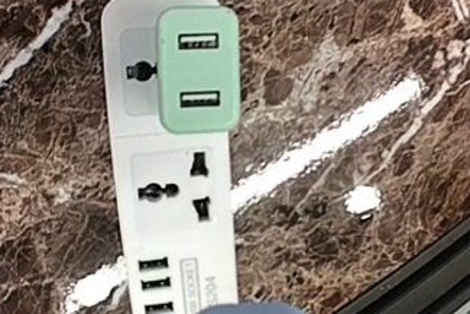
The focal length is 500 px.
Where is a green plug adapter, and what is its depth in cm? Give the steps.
Position in the image: (197, 35)
Opposite edges: (197, 8), (200, 132)
Span in pixels = √((200 - 197)² + (132 - 8)²) = 124 px
Actual span ≈ 3.9 cm
Distance = focal length × actual span / span in pixels = 500 × 3.9 / 124 = 15.7 cm
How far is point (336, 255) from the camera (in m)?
0.27
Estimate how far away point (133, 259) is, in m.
0.21
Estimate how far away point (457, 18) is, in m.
0.26
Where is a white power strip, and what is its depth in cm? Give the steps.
Position in the image: (172, 178)
Opposite edges: (115, 176), (229, 167)
Span in pixels = √((229 - 115)² + (176 - 167)²) = 114 px
Actual span ≈ 4.7 cm
Distance = focal length × actual span / span in pixels = 500 × 4.7 / 114 = 20.6 cm
